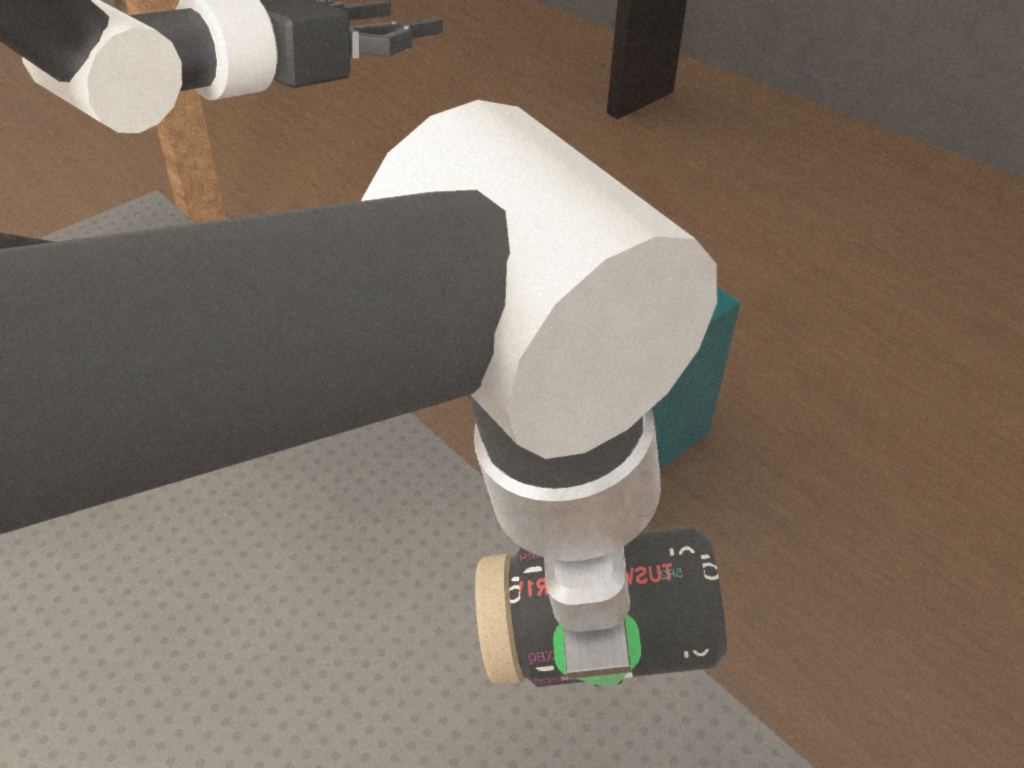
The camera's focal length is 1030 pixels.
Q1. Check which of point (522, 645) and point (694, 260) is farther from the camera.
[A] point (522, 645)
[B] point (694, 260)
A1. [A]

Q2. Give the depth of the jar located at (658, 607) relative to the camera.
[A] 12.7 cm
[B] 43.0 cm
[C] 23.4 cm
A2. [B]

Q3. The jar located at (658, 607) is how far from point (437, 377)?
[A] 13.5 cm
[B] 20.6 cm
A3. [B]

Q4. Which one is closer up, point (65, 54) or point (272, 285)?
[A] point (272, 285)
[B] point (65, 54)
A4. [A]

